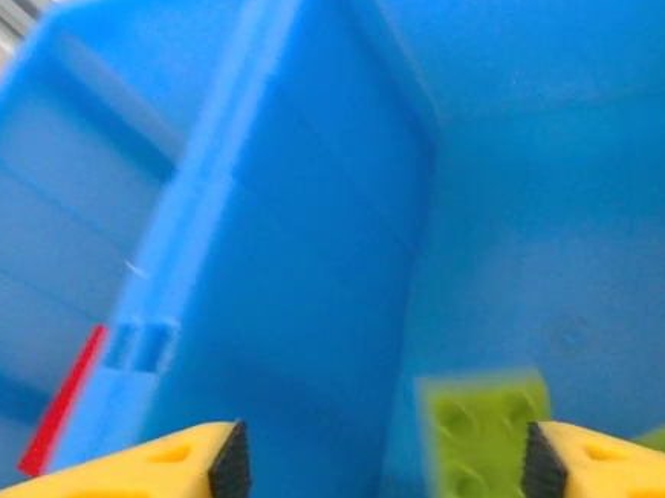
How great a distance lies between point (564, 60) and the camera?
0.746 feet

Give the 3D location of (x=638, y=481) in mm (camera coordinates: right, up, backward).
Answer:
(36, -28, -69)

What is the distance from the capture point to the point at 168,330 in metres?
0.14

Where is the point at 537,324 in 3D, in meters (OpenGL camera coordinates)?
(0.073, -0.027, -0.209)

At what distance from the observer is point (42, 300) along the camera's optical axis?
274 mm

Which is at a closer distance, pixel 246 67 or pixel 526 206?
pixel 246 67

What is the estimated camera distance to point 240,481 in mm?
92

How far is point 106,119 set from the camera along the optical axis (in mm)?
307

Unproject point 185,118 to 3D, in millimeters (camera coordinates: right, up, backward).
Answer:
(-77, 70, -323)

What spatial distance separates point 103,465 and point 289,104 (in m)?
0.12

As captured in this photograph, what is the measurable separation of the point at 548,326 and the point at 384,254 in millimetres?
65

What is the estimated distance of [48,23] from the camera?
284 millimetres

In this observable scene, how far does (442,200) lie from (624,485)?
0.20m

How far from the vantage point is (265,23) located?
0.618 ft

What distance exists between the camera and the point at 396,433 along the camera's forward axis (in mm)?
216

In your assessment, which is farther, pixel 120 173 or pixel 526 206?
pixel 120 173

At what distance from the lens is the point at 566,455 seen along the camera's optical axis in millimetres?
76

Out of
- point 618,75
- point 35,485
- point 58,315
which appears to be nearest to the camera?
point 35,485

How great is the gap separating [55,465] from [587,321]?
163 millimetres

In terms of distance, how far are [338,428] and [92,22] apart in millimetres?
216

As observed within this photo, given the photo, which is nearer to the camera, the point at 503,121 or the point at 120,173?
the point at 503,121

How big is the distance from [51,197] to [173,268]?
0.16 m

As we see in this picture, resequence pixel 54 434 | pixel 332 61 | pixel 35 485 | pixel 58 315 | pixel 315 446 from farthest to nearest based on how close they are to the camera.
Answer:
pixel 58 315, pixel 54 434, pixel 332 61, pixel 315 446, pixel 35 485
